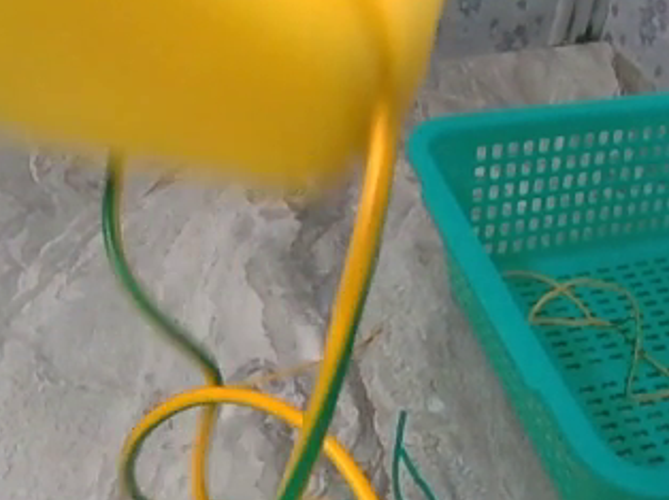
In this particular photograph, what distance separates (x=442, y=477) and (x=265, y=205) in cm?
24.4

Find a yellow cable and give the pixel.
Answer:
[243, 396]

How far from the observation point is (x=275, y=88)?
0.180ft

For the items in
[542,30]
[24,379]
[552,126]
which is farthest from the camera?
[542,30]

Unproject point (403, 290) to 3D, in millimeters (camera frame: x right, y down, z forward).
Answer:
(45, 26, 531)

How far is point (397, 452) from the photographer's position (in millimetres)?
439

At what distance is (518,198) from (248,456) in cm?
23.0

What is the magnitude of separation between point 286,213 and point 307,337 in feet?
0.378

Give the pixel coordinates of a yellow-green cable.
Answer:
[346, 292]

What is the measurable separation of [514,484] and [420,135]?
0.200 m

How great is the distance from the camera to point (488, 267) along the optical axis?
0.396 meters

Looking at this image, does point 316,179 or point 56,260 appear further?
point 56,260

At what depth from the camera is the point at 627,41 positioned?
80.5cm

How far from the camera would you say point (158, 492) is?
1.366 ft

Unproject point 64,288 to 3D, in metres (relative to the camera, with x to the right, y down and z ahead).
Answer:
(-0.164, 0.024, 0.520)

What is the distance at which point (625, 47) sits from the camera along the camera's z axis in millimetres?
810

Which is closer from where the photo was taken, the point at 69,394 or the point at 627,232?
the point at 69,394

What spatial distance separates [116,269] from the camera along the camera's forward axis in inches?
20.55

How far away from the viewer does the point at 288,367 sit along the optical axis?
1.575 ft
